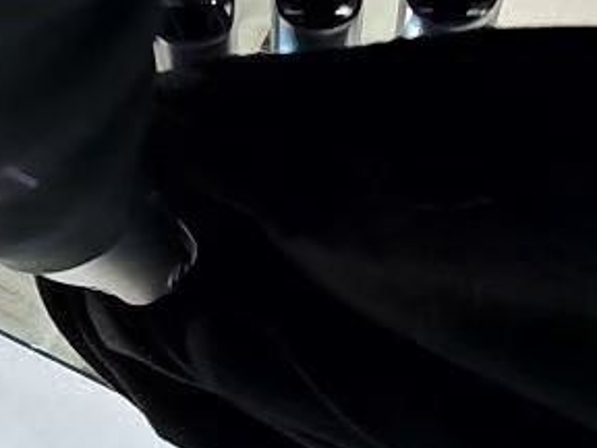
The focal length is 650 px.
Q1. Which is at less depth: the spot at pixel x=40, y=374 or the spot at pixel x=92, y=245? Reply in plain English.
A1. The spot at pixel x=92, y=245 is the nearer one.

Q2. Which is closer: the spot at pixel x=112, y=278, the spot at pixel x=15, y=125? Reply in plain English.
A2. It looks like the spot at pixel x=15, y=125 is nearer.

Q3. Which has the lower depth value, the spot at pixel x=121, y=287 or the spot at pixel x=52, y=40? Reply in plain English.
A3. I'd say the spot at pixel x=52, y=40.

